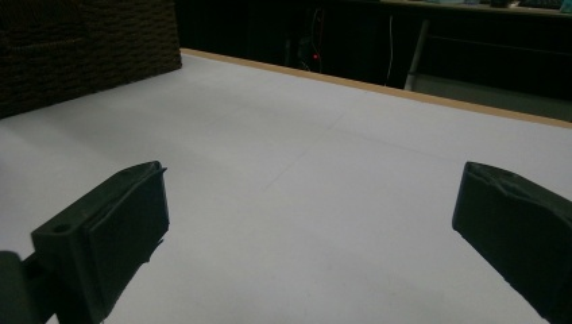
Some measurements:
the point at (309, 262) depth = 18.2 cm.
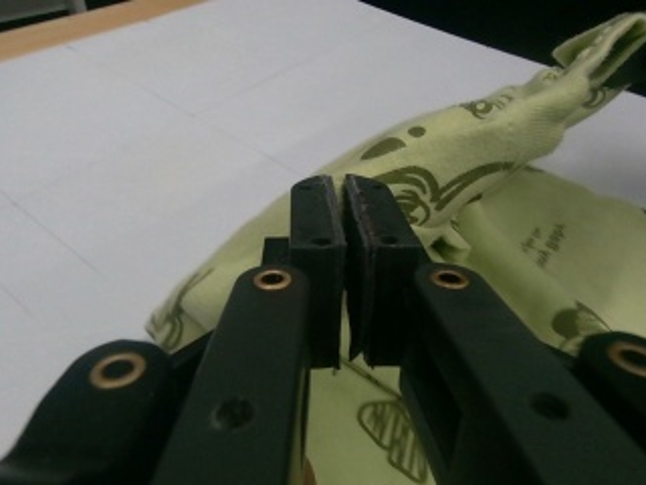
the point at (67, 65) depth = 32.6 cm.
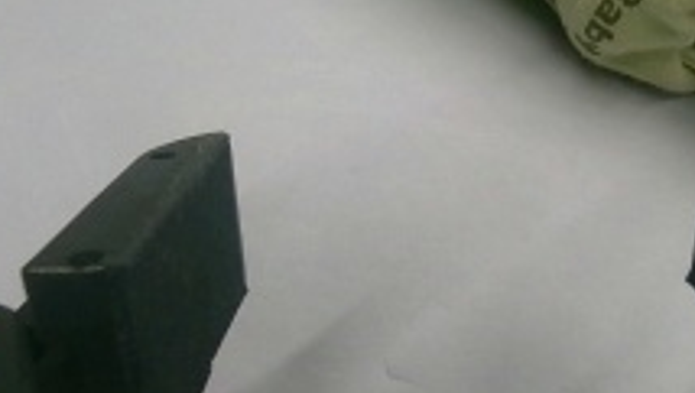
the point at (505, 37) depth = 17.1 cm.
